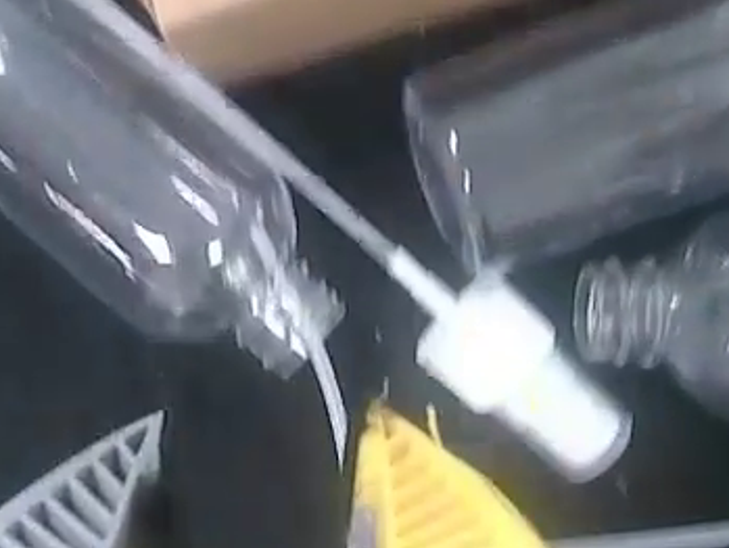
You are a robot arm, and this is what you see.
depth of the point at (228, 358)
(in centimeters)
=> Around 21.3 cm
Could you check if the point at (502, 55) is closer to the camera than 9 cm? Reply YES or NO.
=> NO
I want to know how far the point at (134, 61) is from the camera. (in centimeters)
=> Around 19.2 cm
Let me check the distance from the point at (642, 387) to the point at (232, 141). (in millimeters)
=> Around 103 mm
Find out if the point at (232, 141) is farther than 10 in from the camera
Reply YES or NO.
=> NO
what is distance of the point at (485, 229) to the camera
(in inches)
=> Around 7.0 in
